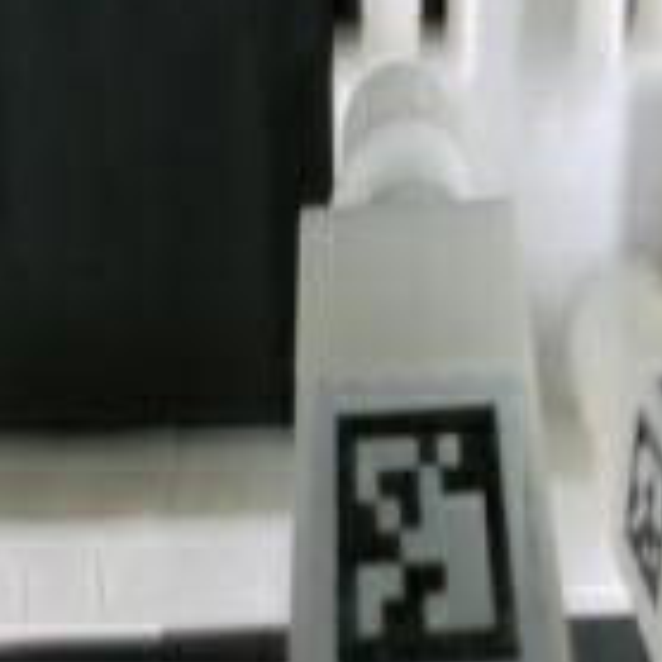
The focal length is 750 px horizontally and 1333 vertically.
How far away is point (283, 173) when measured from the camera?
21.2 cm

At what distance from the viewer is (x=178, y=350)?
0.223m

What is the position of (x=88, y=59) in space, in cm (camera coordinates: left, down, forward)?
(6.4, -4.0, 20.7)

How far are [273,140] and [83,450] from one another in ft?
0.254

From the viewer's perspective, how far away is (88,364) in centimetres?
22.4

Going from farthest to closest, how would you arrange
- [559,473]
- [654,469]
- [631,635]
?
[631,635] → [559,473] → [654,469]

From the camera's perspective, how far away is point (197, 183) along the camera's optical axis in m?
0.213

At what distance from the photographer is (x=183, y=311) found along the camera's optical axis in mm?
221

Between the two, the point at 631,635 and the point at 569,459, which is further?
the point at 631,635

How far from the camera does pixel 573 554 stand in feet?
0.667

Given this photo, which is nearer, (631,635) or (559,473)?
(559,473)

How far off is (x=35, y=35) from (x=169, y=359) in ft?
0.195

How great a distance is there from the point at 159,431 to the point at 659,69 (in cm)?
14.9

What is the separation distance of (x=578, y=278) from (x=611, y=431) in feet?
0.121

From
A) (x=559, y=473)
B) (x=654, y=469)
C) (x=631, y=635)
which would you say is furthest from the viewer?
(x=631, y=635)

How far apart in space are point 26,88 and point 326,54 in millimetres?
80

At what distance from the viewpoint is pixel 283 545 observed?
0.206 meters

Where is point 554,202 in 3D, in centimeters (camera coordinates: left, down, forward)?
(-6.4, -2.1, 21.3)

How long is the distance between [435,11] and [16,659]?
17.2 cm

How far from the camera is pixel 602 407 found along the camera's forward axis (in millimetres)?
194

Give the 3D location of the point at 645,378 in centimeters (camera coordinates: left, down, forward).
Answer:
(-7.4, 0.6, 17.2)

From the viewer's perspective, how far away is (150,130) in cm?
21.1
